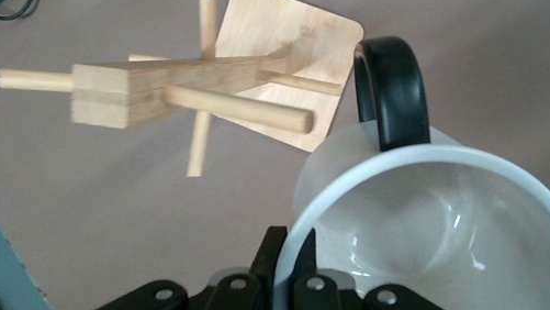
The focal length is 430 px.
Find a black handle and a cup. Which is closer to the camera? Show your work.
Black handle: at (391, 97), depth ≈ 12.9 cm
Cup: at (445, 220), depth ≈ 18.8 cm
Compare the depths: 12.9 < 18.8
Closer to the camera: black handle
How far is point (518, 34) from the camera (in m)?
0.467
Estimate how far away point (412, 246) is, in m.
0.193
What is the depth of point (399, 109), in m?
0.129
